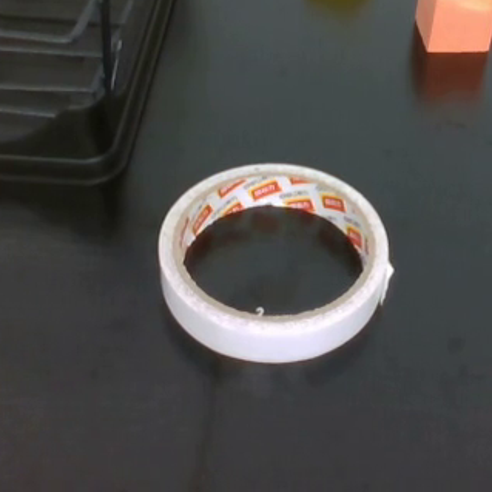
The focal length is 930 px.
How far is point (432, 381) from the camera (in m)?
0.358
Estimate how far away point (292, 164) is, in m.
0.446
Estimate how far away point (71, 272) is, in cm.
38.3
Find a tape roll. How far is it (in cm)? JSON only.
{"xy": [266, 338], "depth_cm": 35.0}
